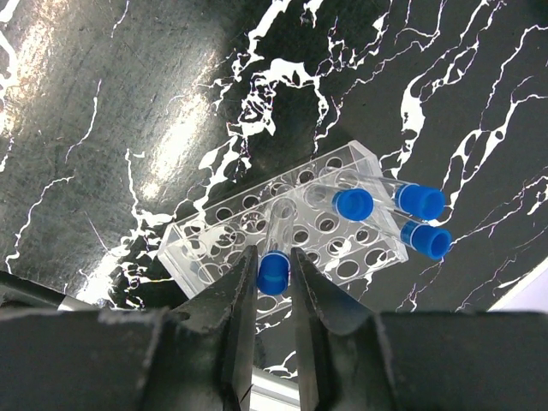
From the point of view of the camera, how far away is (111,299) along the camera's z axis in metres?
0.242

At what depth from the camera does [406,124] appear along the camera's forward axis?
0.207 meters

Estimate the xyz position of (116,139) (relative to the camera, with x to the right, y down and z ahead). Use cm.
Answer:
(-9.3, -4.0, 19.2)

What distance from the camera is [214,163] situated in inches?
8.08

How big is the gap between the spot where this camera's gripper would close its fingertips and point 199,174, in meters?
0.085

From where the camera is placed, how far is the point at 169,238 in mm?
224

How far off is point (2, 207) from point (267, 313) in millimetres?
191

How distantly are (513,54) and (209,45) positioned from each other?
0.577ft

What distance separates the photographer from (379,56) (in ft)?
0.616

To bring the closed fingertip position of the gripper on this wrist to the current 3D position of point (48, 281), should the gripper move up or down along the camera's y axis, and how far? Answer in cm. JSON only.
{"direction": "down", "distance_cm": 3.1}

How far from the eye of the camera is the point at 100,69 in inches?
6.92

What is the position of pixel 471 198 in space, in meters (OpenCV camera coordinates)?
(0.138, -0.008, 0.236)

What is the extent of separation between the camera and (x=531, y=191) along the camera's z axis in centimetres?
23.9

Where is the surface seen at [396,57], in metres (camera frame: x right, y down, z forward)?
(0.068, -0.086, 0.189)

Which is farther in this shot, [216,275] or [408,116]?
[216,275]

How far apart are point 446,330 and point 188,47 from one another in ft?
0.604

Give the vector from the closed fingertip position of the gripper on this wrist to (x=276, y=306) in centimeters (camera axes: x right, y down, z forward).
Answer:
(0.1, 5.6, 11.1)

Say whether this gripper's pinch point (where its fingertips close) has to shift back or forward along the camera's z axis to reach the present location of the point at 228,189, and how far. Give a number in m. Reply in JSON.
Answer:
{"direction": "forward", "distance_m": 0.064}

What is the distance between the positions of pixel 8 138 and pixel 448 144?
263mm

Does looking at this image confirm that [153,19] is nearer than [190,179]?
Yes

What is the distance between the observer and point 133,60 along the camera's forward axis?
0.176 m

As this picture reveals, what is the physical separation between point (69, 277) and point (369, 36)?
246 millimetres

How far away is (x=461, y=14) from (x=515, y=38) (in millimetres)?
37

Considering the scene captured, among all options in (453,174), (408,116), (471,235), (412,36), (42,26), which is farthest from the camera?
(471,235)

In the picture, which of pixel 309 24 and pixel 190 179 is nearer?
pixel 309 24

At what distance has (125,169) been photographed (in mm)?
201

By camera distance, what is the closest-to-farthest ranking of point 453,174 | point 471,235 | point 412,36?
point 412,36, point 453,174, point 471,235
